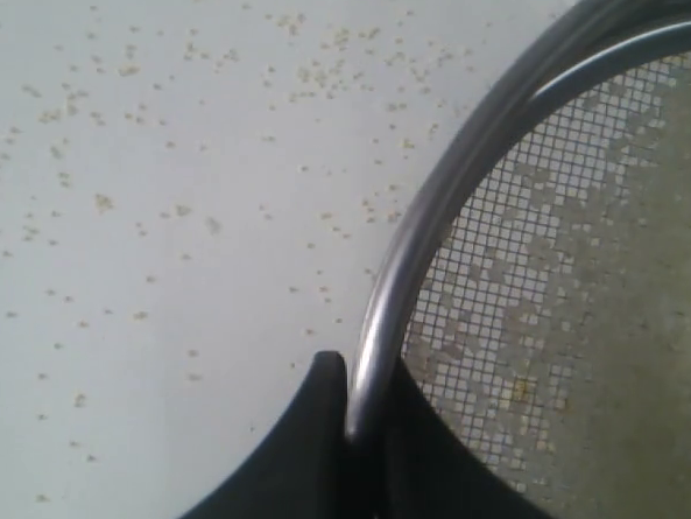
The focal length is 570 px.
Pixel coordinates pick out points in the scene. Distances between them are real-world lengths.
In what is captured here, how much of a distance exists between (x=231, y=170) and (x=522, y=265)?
95mm

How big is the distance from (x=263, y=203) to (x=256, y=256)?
16 millimetres

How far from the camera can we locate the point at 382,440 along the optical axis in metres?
0.09

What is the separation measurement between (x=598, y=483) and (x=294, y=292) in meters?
0.11

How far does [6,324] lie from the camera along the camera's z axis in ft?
0.53

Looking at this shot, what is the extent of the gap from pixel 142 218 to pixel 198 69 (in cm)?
4.8

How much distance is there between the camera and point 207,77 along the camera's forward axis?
0.17 meters

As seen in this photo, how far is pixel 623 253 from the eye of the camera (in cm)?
18.4

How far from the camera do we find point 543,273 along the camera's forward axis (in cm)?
18.1

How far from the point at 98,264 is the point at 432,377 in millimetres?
104

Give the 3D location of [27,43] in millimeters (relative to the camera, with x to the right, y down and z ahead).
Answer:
(-92, -63, 167)

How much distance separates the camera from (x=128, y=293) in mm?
166

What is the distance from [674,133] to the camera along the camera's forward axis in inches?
7.32

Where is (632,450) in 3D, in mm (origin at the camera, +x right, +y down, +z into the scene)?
(88, 59, 180)

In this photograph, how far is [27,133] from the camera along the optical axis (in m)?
0.17

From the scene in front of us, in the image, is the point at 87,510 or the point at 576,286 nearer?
the point at 87,510

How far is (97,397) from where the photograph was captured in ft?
0.54

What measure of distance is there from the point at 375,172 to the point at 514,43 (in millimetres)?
63

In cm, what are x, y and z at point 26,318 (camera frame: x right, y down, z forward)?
(-8.9, 1.6, 16.2)
